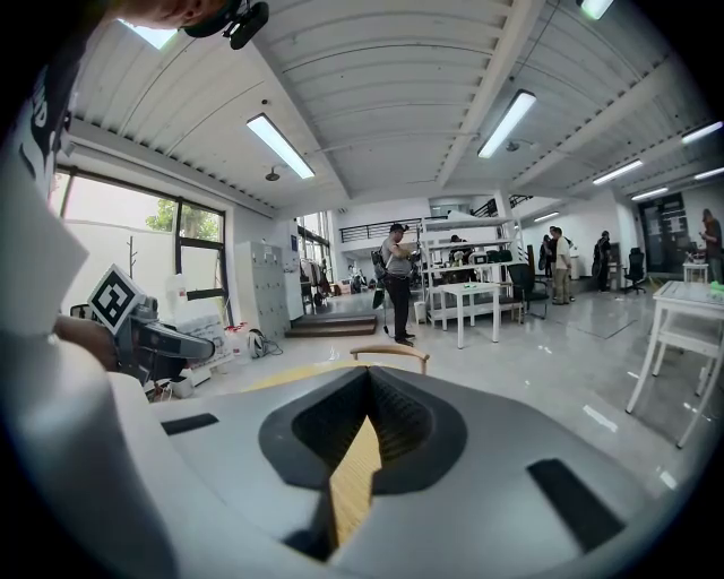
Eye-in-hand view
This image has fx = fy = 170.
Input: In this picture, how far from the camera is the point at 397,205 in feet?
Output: Approx. 16.3 ft.
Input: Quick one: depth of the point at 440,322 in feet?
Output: Approx. 10.0 ft.
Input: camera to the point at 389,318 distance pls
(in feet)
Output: Approx. 12.3 ft.
